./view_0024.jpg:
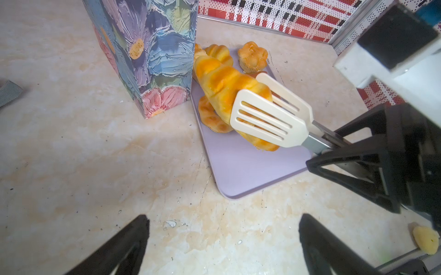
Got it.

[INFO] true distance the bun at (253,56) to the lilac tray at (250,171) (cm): 29
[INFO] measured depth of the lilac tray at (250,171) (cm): 34
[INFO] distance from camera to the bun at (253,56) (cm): 42
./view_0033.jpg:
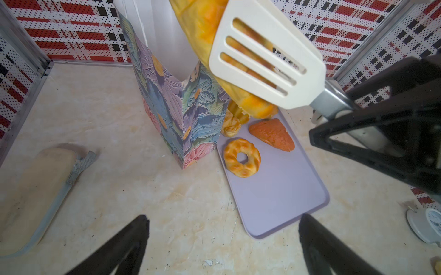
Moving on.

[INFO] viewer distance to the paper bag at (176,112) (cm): 23
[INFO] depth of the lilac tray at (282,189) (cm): 42
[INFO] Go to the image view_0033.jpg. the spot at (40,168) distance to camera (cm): 30
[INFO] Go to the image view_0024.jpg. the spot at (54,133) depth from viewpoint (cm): 27
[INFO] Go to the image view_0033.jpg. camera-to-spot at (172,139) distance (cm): 33
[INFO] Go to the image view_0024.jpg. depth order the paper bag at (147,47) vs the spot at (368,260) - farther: spot at (368,260)
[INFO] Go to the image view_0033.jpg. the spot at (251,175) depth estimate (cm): 41
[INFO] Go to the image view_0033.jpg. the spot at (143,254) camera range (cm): 10
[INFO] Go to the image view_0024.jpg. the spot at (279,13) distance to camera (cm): 60
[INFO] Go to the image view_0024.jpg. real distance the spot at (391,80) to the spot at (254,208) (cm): 27
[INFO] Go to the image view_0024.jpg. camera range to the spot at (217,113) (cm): 20
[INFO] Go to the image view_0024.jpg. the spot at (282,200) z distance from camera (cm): 33
